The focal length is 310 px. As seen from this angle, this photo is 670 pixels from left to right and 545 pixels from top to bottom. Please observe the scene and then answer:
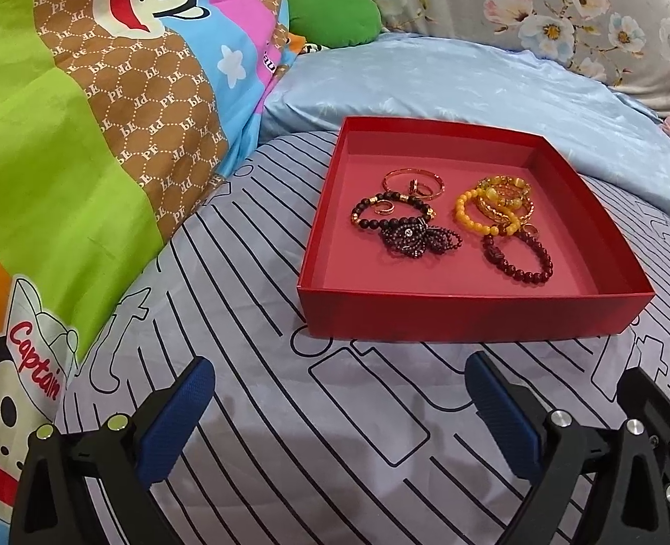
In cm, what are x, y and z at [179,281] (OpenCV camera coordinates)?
(-12.4, 0.8, 22.4)

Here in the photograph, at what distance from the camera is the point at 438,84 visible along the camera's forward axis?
437 millimetres

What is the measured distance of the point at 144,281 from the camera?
0.745 feet

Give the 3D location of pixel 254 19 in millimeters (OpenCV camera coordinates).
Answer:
(-132, -410, 362)

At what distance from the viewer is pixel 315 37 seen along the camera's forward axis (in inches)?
27.47

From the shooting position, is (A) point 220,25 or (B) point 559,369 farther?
(A) point 220,25

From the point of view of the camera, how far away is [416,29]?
31.65 inches

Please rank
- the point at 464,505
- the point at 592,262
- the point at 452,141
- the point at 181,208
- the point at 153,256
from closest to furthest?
the point at 464,505
the point at 592,262
the point at 153,256
the point at 181,208
the point at 452,141

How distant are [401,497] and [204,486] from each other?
0.10m

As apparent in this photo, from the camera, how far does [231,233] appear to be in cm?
25.8

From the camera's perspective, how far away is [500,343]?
0.566ft

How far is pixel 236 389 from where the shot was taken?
6.57 inches

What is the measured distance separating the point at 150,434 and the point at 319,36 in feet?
3.17

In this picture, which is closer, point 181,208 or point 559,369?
point 559,369

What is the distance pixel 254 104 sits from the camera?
1.259 ft

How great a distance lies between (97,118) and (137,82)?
2.32 inches

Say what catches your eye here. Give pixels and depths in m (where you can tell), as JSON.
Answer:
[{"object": "yellow bead bracelet", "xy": [479, 221]}, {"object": "shallow red box", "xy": [467, 323], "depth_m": 0.159}, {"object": "black bead bracelet", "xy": [389, 214]}, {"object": "dark red bead bracelet", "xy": [519, 256]}, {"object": "colourful monkey-print quilt", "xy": [63, 141]}]

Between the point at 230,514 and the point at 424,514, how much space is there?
100mm
